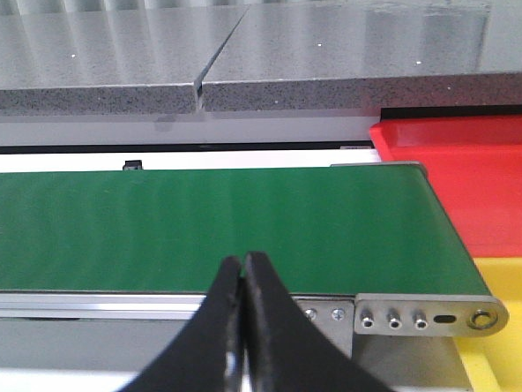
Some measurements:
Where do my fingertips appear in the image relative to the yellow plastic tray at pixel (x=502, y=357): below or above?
above
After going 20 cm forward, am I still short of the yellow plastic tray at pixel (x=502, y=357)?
no
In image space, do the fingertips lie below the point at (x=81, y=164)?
yes
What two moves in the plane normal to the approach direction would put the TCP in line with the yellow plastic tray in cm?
right 16.7, down 14.3
